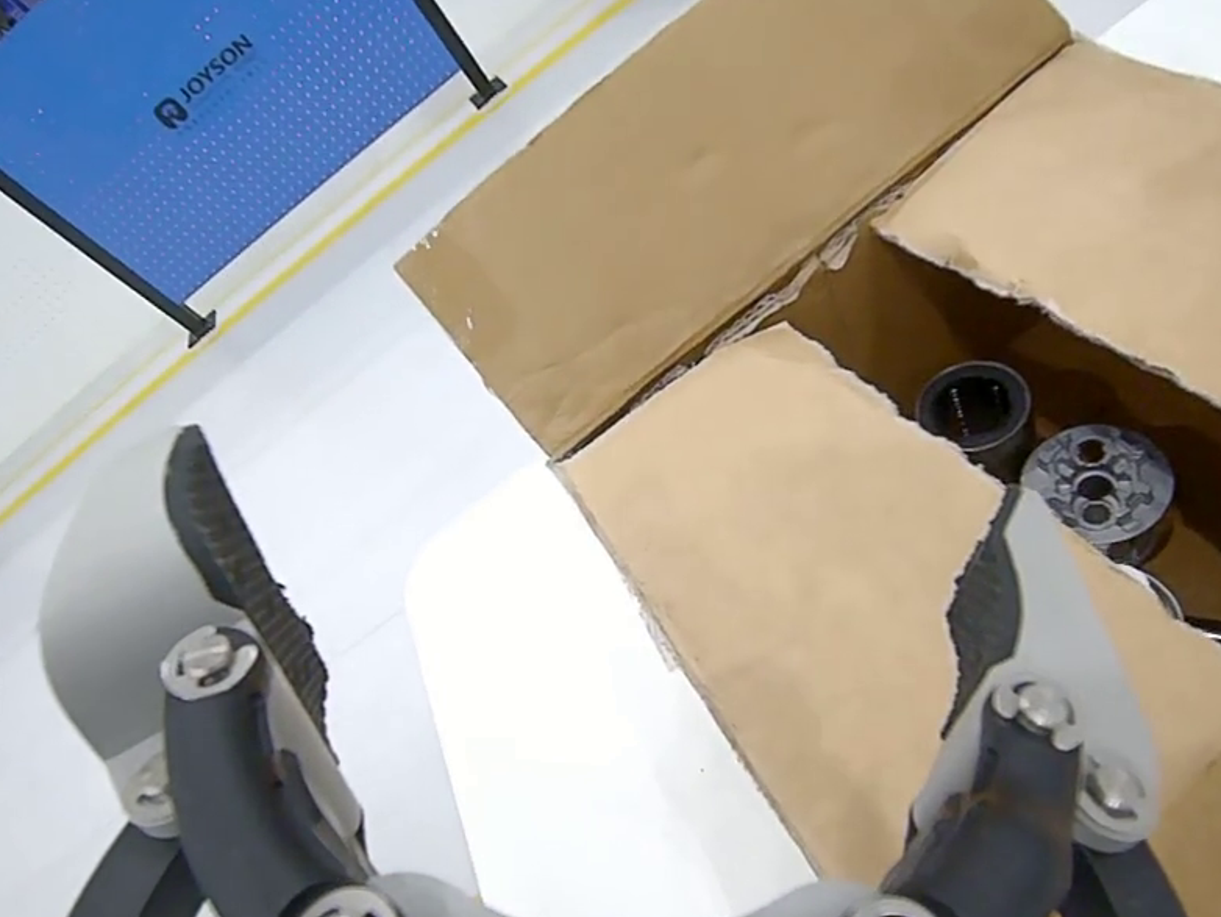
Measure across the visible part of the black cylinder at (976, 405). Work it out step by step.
Physical size ≈ 5.2 cm
Edges: (931, 378), (1031, 439)
Size in pixels = √((1031 - 931)² + (439 - 378)²) = 117 px
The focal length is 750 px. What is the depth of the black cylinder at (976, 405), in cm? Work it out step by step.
Depth = focal length · physical size / size in pixels = 750 · 5.2 / 117 = 33.3 cm
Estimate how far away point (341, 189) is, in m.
2.878
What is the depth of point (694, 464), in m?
0.297
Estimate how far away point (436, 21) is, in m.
2.654
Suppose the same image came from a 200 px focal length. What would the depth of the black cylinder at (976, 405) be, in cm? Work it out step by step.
Depth = focal length · physical size / size in pixels = 200 · 5.2 / 117 = 8.9 cm
